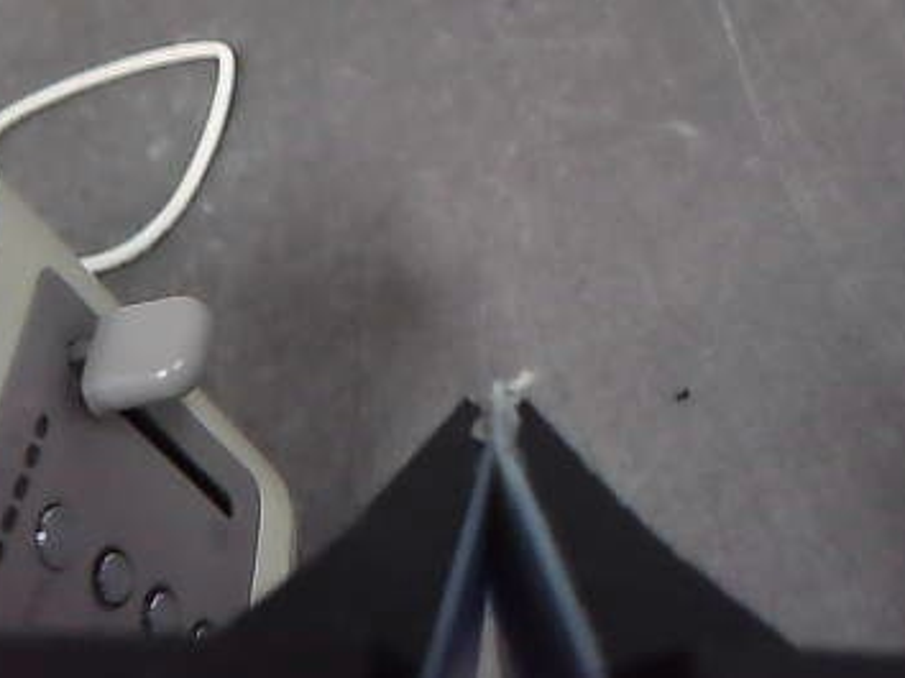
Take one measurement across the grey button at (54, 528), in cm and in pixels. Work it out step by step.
Actual span: about 1.4 cm
Edges: (54, 505), (54, 569)
Apparent span = 569 - 505 = 64 px
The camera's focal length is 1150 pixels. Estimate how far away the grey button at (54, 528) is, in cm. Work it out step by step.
Distance from the camera = focal length * actual span / apparent span = 1150 * 1.4 / 64 = 25.2 cm
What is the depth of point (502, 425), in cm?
12.2
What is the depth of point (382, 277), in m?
0.457
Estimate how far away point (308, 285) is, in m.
0.467
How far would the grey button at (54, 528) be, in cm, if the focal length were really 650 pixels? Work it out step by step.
Distance from the camera = focal length * actual span / apparent span = 650 * 1.4 / 64 = 14.2 cm
